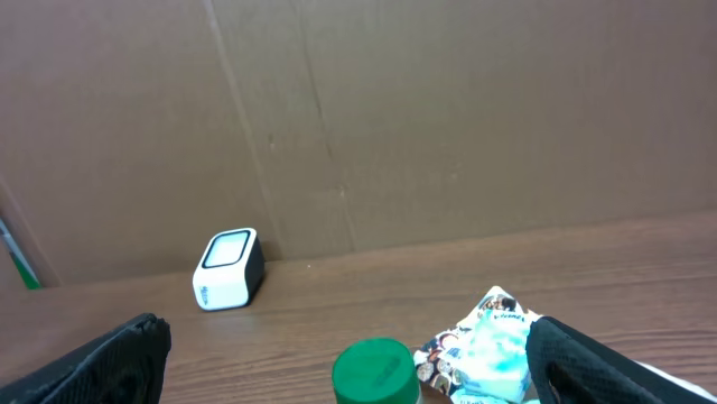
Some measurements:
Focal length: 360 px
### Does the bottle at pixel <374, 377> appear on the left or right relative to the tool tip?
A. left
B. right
B

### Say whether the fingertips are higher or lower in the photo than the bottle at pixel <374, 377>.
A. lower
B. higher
B

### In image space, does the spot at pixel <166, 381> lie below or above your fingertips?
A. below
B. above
A

